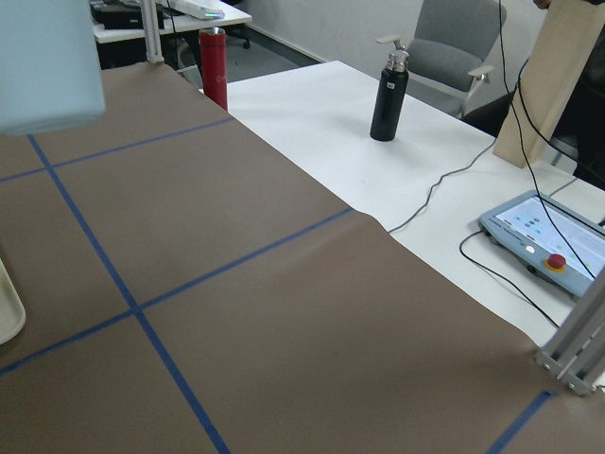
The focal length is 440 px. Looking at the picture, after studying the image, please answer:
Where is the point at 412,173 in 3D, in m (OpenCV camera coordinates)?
(0.270, -0.129, 1.082)

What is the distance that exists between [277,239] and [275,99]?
0.763m

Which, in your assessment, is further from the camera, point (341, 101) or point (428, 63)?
point (428, 63)

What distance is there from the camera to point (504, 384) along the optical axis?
53.3 cm

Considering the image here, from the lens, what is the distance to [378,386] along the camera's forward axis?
51.8cm

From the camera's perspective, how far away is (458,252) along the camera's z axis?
872 mm

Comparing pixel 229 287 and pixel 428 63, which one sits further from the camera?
pixel 428 63

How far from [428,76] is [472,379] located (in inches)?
83.44

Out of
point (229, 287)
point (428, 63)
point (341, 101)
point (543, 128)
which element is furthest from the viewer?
point (428, 63)

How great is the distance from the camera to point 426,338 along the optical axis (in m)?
0.578

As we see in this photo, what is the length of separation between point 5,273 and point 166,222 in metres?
0.231

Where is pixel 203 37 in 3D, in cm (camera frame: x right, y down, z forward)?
(-24.9, -46.9, 109.0)

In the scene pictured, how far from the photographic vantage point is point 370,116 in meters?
1.309

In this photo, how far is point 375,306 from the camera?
0.613 metres

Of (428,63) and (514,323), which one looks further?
(428,63)

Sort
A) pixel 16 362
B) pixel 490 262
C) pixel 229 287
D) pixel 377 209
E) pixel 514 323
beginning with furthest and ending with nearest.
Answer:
pixel 377 209, pixel 490 262, pixel 514 323, pixel 229 287, pixel 16 362

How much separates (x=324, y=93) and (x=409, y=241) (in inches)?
28.05

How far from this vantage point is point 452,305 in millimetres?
624

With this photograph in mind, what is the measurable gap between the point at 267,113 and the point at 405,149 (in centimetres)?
41.1

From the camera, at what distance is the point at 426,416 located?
49.4 cm

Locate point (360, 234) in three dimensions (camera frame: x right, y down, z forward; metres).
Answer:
(0.095, 0.014, 0.732)

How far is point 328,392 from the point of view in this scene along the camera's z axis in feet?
1.667

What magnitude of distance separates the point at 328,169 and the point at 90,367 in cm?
70.6
